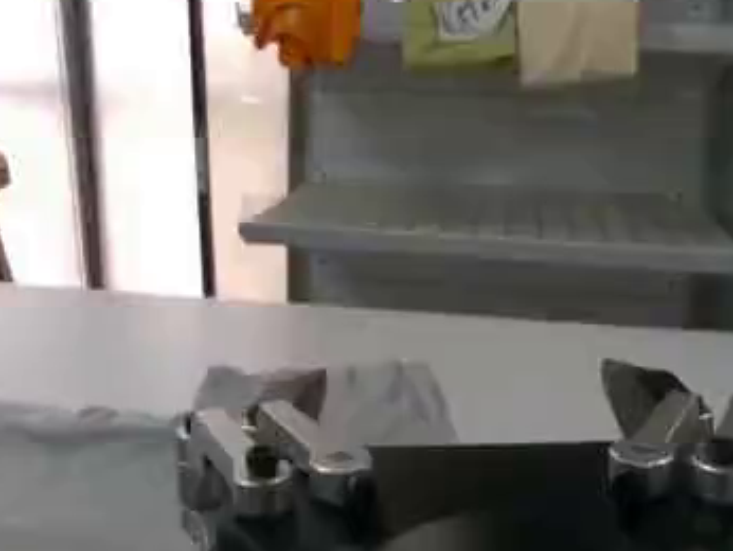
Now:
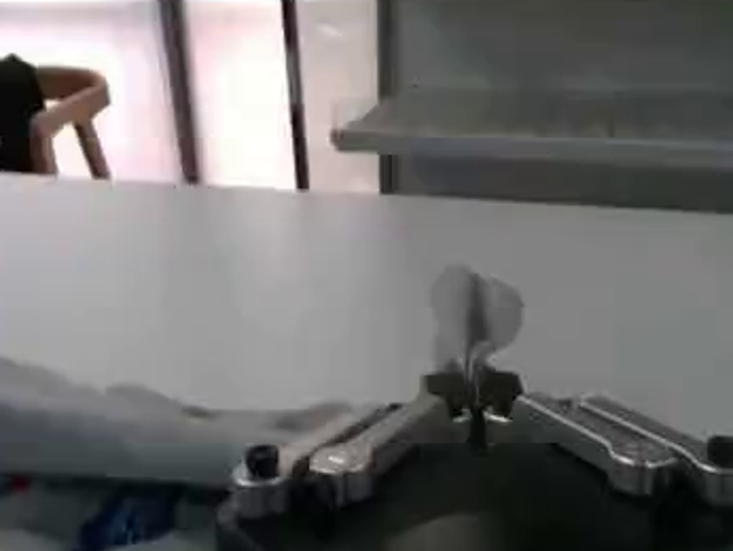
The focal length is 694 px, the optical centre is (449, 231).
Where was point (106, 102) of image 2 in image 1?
[6, 182]
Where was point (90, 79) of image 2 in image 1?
out of view
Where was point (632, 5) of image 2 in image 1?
[527, 109]
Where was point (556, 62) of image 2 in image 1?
[458, 158]
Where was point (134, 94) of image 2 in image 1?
[36, 174]
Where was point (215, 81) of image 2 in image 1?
[122, 163]
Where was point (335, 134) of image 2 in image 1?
[243, 227]
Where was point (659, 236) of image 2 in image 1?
[534, 346]
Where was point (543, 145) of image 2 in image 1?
[443, 241]
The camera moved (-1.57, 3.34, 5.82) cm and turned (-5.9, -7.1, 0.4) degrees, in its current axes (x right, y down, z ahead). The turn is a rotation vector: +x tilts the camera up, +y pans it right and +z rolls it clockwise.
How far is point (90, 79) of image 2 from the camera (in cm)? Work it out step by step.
Same point in image 1: out of view, so can't triangulate
Depth by eye ≈ 181.7 cm
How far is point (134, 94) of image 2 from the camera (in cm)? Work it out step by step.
Same point in image 1: (36, 174)
Lens distortion: small
Corrected for the turn = (36, 174) rotated by (5.9, 7.1, -0.4) degrees = (140, 109)
Parallax in y = 109 - 94 = 15 px
Pixels from centre = 109 - 231 = -122 px
Depth = (focal length * move down - pixels from centre * move ahead) / parallax = (694 * 3.34 - (-122) * 5.82) / 15 = (2317.96 - (-710.04)) / 15 = 3028 / 15 = 201.9 cm
